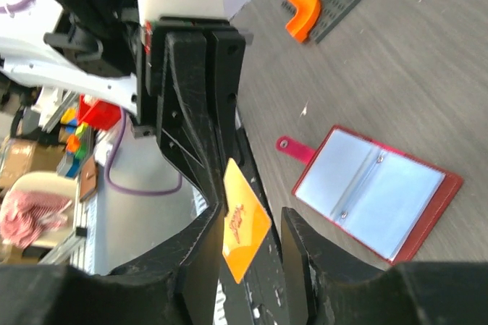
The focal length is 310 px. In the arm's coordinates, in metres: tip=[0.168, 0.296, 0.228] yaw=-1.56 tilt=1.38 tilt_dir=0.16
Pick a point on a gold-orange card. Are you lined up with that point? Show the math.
Gold-orange card: pixel (246, 220)
Spot straight below the gripper: (391, 268)
Error right in the picture ≈ -0.034 m
Error up in the picture ≈ 0.010 m
Picture right, in the arm's axes = (cos(yaw), sin(yaw)) = (cos(-1.56), sin(-1.56)) = (0.011, -1.000)
Picture up, in the arm's axes = (-sin(yaw), cos(yaw)) = (1.000, 0.011)
Move = error right · picture right + error up · picture up = -0.034 · (0.011, -1.000) + 0.010 · (1.000, 0.011) = (0.010, 0.034) m
Goal = tip + move = (0.168, 0.296) + (0.010, 0.034) = (0.178, 0.330) m
Distance to move = √(0.010² + 0.034²) = 0.035 m
Lined up (within 0.02 m)? 0.035 ≥ 0.02, so no
